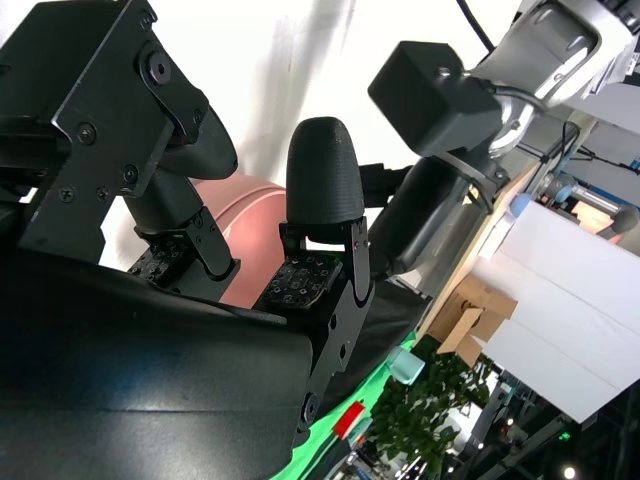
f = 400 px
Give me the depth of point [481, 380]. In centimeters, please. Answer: 374.0 cm.
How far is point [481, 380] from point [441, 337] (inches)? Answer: 78.5 in.
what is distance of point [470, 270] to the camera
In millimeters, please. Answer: 2152 mm.
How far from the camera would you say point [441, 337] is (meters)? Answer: 2.136 m.
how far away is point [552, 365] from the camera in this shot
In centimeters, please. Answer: 215.1 cm.
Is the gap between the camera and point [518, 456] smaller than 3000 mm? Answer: No.
